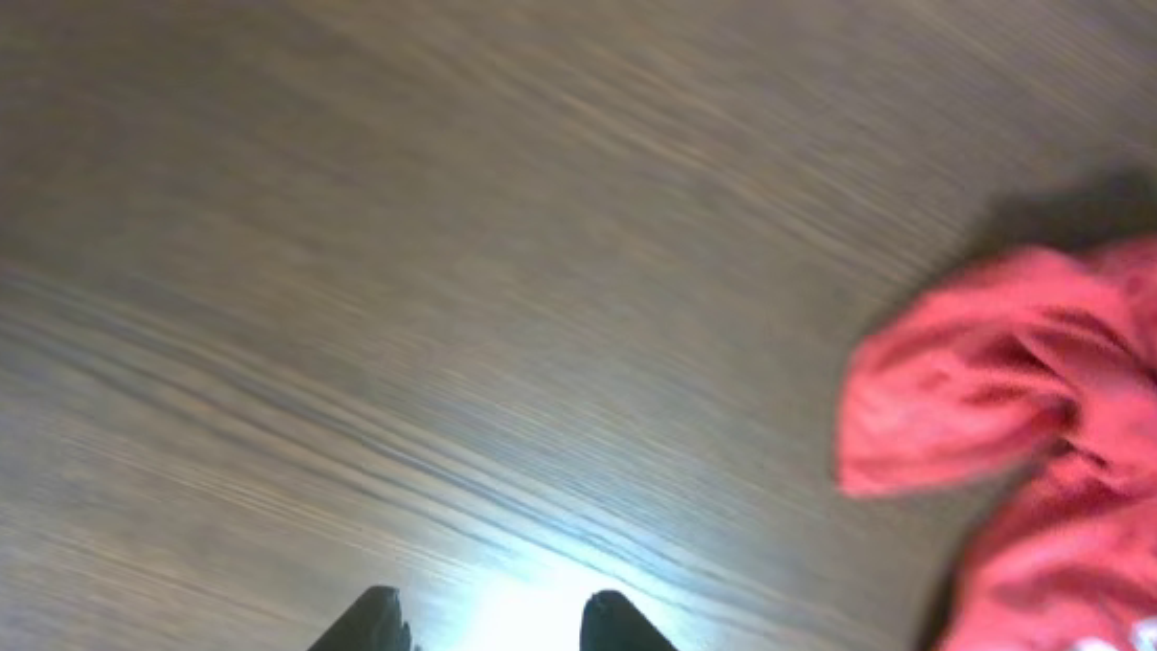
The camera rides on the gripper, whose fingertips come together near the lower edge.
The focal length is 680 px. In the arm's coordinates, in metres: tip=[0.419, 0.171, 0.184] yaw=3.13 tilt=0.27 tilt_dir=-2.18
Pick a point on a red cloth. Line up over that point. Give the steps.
Red cloth: at (1009, 375)
Where the gripper would land: (421, 363)
Offset right in the picture ≈ 0.263 m
Offset up in the picture ≈ -0.007 m
Picture right, in the arm's axes = (cos(yaw), sin(yaw)) = (cos(3.13), sin(3.13)) = (-1.000, 0.012)
Picture up, in the arm's axes = (-sin(yaw), cos(yaw)) = (-0.012, -1.000)
Move = offset right × picture right + offset up × picture up = 0.263 × (-1.000, 0.012) + (-0.007) × (-0.012, -1.000) = (-0.263, 0.010) m
Goal = tip + move = (0.419, 0.171) + (-0.263, 0.010) = (0.156, 0.181) m
Length of the move = √((-0.263)² + 0.010²) = 0.263 m
Lined up before moving (within 0.02 m)? 0.263 ≥ 0.02, so no
